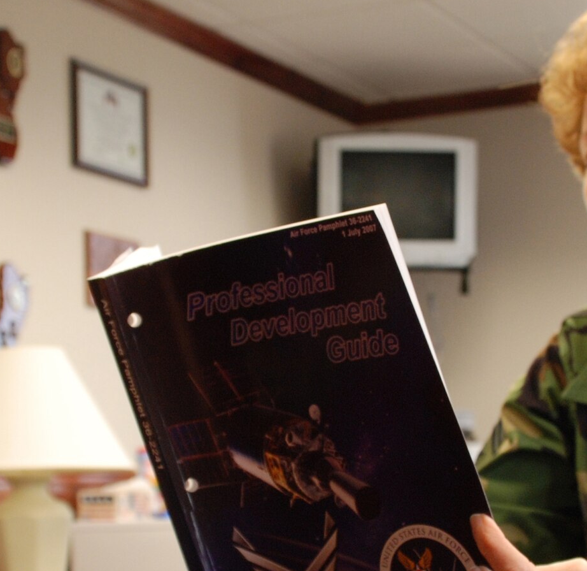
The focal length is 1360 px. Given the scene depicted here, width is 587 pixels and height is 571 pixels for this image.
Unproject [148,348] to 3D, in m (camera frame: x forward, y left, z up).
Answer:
(0.95, 0.10, -0.04)

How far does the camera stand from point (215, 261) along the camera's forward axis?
2.92 feet

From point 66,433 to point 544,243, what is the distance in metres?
3.20

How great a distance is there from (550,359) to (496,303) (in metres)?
4.56

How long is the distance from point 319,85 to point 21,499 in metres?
2.94

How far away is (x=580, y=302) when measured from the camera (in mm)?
5928

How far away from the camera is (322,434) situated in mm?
888

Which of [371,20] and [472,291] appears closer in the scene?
[371,20]

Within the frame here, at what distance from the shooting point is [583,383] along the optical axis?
1514mm

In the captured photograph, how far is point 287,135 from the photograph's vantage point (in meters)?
5.76

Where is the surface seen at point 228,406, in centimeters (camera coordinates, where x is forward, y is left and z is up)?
(93, 4, -8)

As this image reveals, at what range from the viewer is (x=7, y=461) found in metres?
3.31

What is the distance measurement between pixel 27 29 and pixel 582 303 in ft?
8.94

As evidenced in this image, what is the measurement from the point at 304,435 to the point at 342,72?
16.5 ft

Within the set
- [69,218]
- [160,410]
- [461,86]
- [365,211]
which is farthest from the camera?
[461,86]

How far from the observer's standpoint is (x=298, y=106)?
5.86 m

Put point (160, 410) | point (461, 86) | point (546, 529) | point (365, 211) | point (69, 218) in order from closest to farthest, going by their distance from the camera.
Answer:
point (365, 211) < point (160, 410) < point (546, 529) < point (69, 218) < point (461, 86)

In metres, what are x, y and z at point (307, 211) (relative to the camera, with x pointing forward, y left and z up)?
(5.85, -0.06, 0.31)

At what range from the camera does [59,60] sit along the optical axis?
4503mm

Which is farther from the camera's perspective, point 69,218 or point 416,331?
point 69,218

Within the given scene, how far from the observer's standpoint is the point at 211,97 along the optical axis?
17.4 feet

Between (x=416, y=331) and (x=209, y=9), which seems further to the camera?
(x=209, y=9)

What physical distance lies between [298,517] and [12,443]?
8.27 feet
